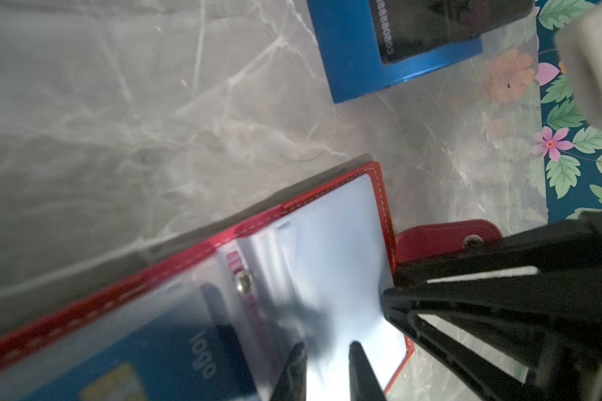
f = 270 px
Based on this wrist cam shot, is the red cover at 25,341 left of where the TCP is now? yes
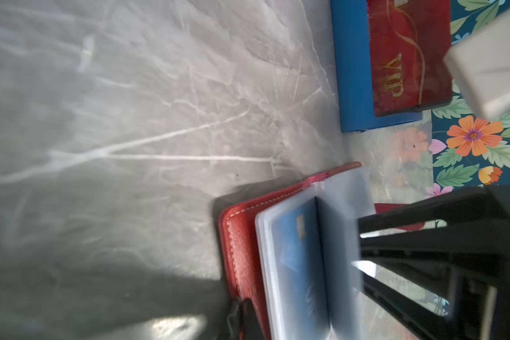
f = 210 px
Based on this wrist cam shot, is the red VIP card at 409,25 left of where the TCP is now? no
